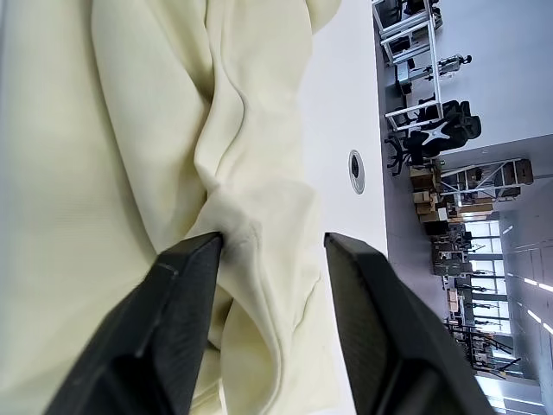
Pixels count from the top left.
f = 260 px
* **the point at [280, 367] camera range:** 0.10 metres
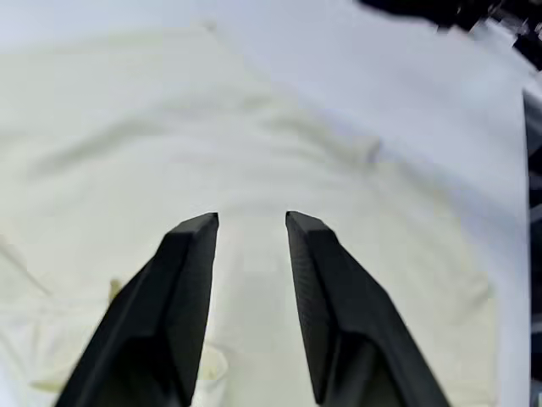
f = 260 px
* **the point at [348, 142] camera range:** 0.30 metres
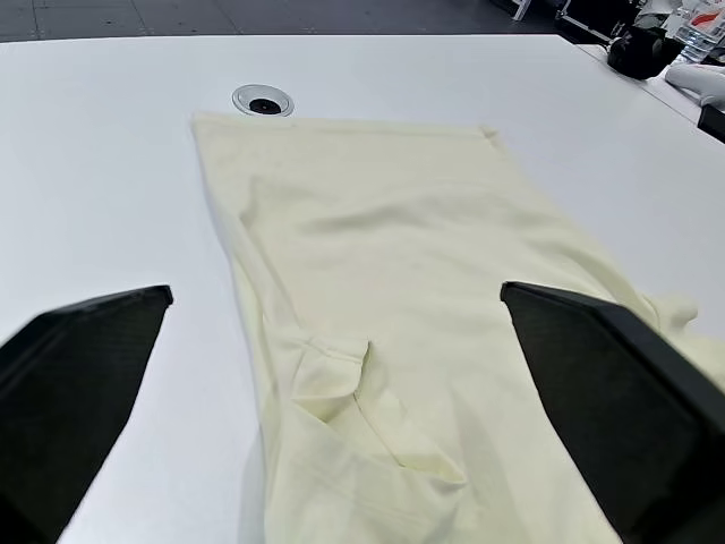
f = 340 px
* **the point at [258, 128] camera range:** 0.33 metres
